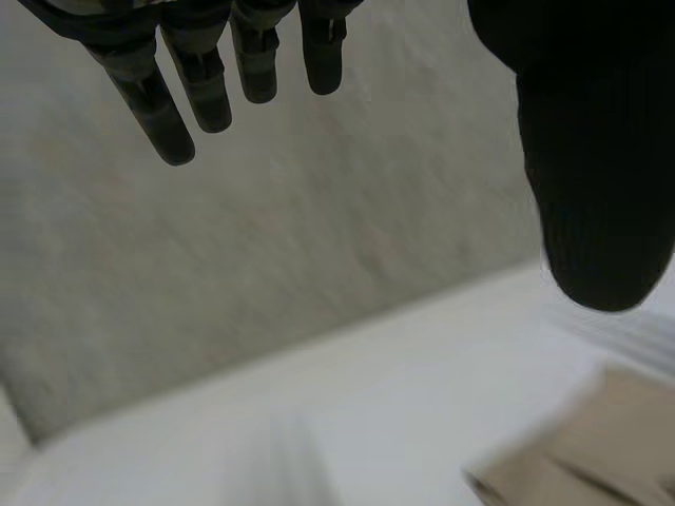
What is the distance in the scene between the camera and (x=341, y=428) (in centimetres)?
49.0

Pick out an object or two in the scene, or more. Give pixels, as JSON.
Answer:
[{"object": "shorts", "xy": [601, 444]}]

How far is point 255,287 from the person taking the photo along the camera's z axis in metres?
0.690

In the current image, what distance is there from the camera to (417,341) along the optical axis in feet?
2.143

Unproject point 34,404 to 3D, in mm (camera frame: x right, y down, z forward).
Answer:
(-468, 228, 631)

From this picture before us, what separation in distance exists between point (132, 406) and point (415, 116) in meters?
0.675

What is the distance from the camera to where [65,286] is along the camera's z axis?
2.026 feet

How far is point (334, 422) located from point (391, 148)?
1.474 ft

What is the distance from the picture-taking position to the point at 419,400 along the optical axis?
502 millimetres

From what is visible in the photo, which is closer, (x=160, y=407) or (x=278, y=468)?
(x=278, y=468)

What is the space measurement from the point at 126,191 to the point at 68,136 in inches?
4.15

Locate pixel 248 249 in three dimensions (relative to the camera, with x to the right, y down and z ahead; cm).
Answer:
(-14.7, -1.2, 67.7)

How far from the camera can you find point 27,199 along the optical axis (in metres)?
0.588

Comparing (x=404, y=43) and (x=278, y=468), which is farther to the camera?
(x=404, y=43)

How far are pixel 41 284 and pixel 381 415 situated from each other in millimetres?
527

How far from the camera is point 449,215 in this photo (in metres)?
0.757

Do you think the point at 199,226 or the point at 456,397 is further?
the point at 199,226

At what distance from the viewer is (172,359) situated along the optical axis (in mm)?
674
